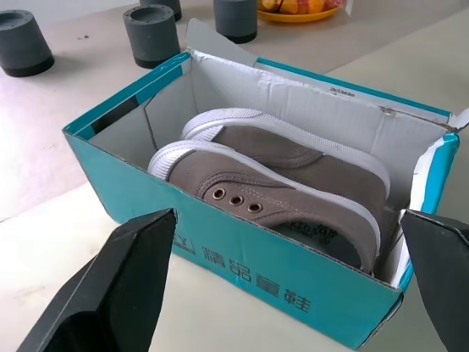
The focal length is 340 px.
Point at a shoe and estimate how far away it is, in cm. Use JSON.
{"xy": [328, 222], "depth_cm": 18.8}
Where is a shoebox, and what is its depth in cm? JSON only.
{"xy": [344, 303], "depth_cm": 16.6}
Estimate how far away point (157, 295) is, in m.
0.084
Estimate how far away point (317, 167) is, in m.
0.230
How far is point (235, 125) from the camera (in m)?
0.240
